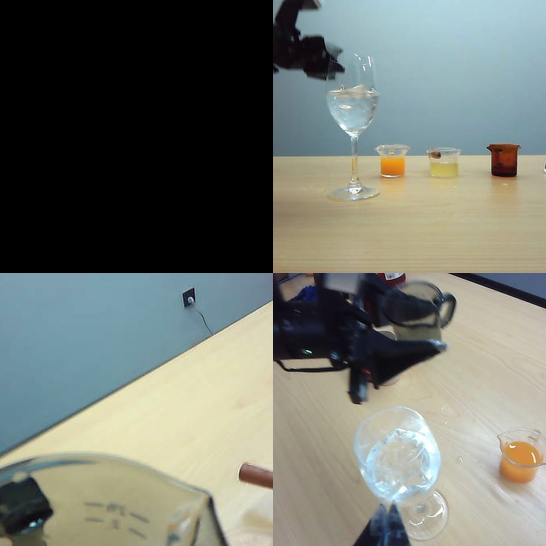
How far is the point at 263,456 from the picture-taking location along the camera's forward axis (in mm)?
421

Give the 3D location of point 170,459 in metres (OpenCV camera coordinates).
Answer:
(0.041, 0.061, 0.449)

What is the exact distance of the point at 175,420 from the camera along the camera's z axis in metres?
0.512

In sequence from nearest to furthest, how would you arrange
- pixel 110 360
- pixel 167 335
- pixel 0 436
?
pixel 0 436, pixel 110 360, pixel 167 335

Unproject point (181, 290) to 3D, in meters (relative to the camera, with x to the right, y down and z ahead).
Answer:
(0.244, -0.650, 2.028)

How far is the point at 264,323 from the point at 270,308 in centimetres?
7.3

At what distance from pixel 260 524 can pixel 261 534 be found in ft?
0.038

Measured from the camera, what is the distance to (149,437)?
493 millimetres

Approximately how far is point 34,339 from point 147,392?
1.127 meters

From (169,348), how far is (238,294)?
2.014 feet

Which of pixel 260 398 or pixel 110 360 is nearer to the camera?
pixel 260 398

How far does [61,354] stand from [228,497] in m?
1.423

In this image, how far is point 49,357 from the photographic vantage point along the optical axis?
1.652 meters

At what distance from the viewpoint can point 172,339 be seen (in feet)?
6.978

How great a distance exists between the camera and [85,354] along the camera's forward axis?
1771 millimetres

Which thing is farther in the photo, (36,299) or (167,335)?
(167,335)

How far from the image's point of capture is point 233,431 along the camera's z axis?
0.468 m

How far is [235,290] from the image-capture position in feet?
7.572

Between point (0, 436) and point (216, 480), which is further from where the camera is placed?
point (0, 436)

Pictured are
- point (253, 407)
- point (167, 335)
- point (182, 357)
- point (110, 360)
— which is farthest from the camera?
point (167, 335)

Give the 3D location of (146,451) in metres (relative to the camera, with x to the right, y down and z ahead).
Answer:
(0.012, 0.055, 0.468)

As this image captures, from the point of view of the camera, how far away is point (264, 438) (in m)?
0.447

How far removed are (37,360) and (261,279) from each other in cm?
160.4
